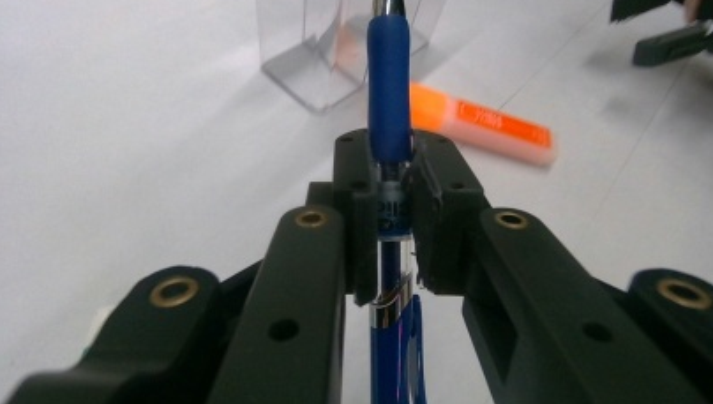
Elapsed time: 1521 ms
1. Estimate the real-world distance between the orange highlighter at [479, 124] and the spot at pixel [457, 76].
6.5 centimetres
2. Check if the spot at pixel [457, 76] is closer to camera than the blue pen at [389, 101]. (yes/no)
no
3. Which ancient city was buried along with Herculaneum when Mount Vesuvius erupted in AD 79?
Pompeii
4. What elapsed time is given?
The elapsed time given is 1521 ms.
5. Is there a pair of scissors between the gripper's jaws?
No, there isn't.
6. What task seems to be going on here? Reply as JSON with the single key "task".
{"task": "picking up or moving a pen with a gripper"}
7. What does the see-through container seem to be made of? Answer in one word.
Plastic
